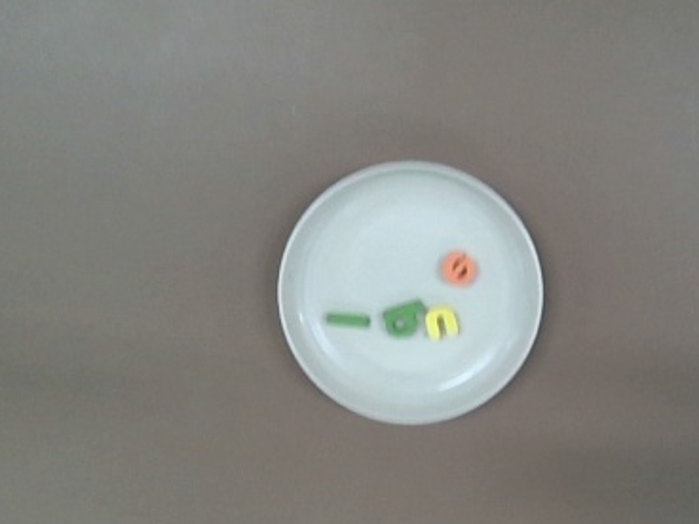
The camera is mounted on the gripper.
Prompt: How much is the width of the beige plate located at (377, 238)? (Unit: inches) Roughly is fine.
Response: 8 inches

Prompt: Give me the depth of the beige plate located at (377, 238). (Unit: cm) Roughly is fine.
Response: 56 centimetres

